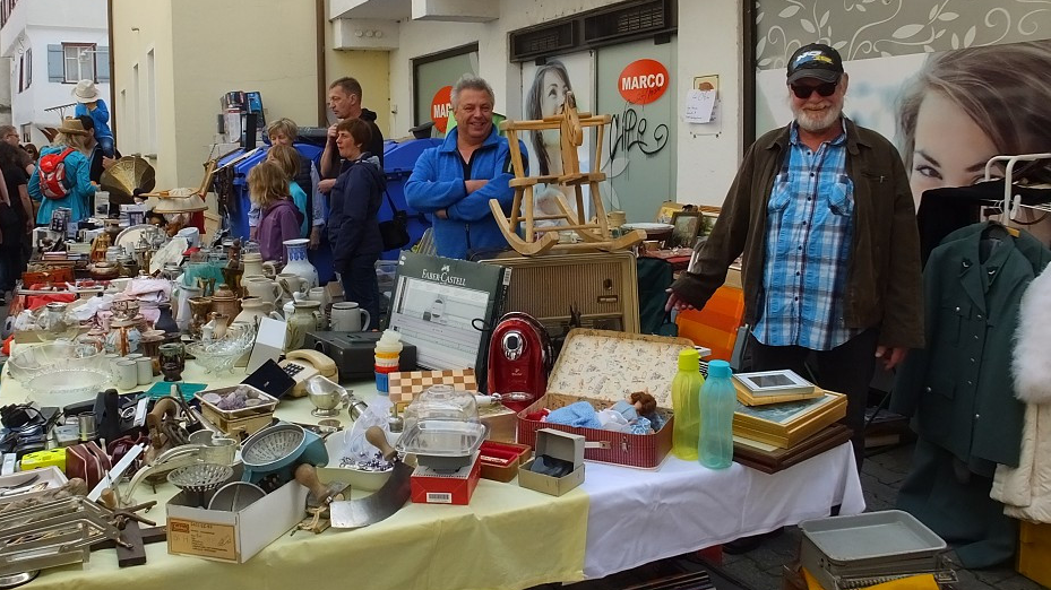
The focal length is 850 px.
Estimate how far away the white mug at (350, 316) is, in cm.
324.2
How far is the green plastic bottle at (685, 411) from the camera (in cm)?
215.2
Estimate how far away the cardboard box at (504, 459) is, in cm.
207.6
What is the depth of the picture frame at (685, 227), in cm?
536.3
